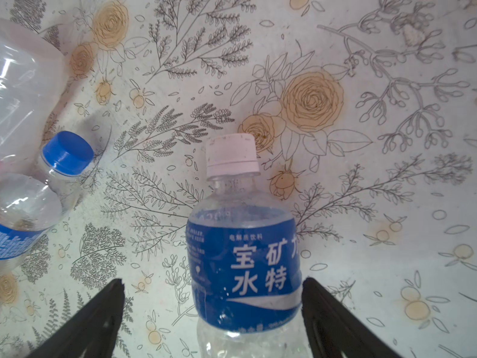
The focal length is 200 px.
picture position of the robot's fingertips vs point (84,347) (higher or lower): higher
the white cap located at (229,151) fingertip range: 6.6 cm
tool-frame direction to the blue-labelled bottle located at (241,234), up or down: up
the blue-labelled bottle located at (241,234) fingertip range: 2.9 cm
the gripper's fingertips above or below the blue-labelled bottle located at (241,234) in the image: below
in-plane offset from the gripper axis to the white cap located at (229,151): right by 1.0 cm and up by 4.9 cm
